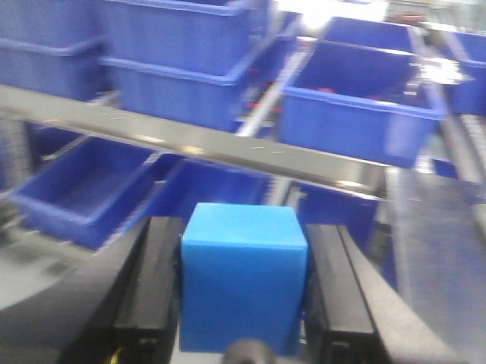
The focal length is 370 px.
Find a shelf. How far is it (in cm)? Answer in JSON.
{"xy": [190, 144], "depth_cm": 93.1}
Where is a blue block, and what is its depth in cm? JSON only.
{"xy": [244, 276], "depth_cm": 10.6}
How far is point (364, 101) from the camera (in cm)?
79.5
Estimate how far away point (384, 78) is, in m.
1.216
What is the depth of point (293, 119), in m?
0.892
